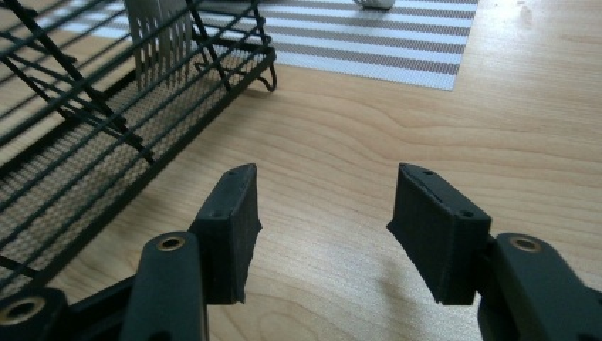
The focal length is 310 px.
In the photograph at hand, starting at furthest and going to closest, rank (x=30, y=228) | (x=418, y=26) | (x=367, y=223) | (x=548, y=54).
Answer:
(x=418, y=26), (x=548, y=54), (x=30, y=228), (x=367, y=223)

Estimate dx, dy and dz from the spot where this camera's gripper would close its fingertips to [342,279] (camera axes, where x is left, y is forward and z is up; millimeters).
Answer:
(-9, 14, -38)

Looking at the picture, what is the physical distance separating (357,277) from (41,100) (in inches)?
11.04

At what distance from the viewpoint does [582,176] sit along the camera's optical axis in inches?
5.41

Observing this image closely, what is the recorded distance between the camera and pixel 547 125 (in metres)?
0.156

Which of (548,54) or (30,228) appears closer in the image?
(30,228)

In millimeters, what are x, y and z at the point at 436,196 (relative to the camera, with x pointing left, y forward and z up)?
(-34, 77, -7)

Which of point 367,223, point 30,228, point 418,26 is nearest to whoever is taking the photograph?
point 367,223

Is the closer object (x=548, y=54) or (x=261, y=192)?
(x=261, y=192)

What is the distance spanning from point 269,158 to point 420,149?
0.081 metres

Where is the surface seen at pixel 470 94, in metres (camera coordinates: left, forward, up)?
(-0.098, 0.178, 0.044)

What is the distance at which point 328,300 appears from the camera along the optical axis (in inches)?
4.84

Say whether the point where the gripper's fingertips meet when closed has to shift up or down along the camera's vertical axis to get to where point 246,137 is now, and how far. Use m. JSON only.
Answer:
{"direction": "up", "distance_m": 0.026}

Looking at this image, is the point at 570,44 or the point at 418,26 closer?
the point at 570,44

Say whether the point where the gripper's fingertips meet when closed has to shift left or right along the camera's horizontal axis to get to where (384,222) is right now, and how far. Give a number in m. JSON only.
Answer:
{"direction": "right", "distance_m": 0.029}

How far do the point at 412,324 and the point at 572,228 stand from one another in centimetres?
7.8

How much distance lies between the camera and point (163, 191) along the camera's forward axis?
0.170 metres

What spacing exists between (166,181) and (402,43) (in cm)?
18.1

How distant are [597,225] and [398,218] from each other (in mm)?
93

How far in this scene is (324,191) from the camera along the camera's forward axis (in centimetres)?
15.4

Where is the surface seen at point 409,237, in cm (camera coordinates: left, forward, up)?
(-3.2, 9.0, -2.0)

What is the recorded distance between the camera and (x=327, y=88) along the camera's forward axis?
0.657 feet

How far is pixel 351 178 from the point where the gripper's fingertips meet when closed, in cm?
4.7

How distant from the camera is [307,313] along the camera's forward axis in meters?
0.121

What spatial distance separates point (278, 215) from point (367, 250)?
0.044m

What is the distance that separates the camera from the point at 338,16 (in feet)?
0.829

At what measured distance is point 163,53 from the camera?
0.169 meters
